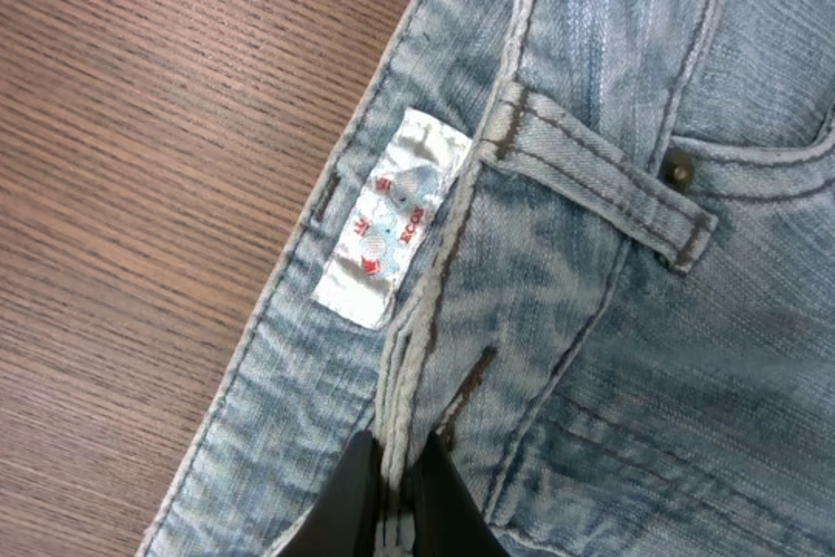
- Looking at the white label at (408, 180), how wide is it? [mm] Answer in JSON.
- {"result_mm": 19}
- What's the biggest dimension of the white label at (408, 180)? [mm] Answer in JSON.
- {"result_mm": 53}
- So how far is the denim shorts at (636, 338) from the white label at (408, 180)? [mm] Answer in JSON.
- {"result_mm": 70}
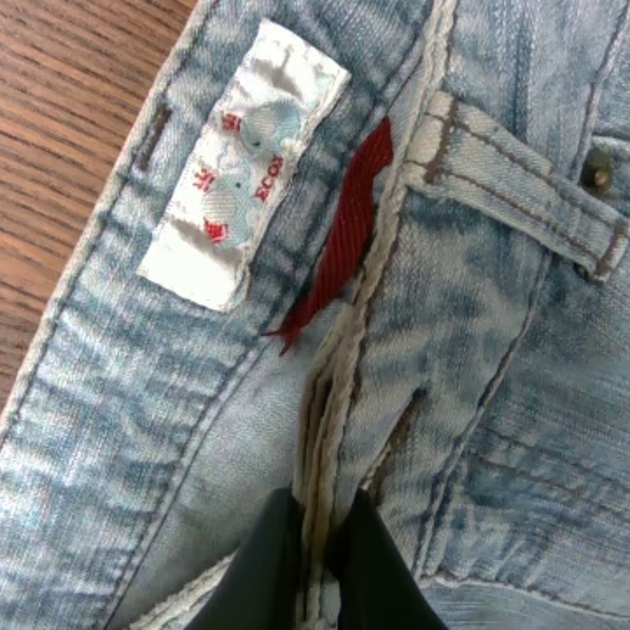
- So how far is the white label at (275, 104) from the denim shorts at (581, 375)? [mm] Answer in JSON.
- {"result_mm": 94}
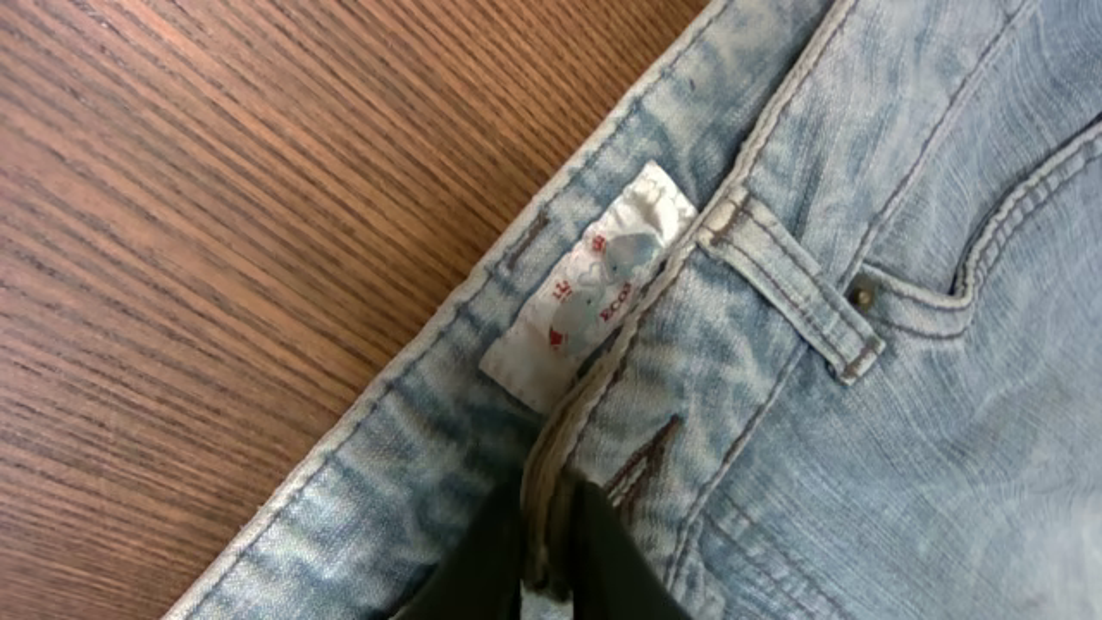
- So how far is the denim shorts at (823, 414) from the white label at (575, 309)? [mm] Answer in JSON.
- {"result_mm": 78}
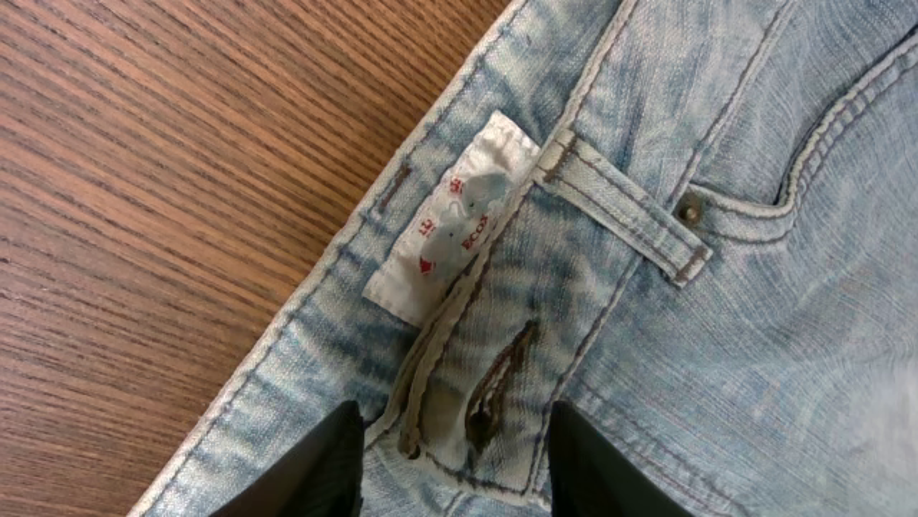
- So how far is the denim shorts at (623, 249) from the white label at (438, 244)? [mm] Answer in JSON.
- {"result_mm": 53}
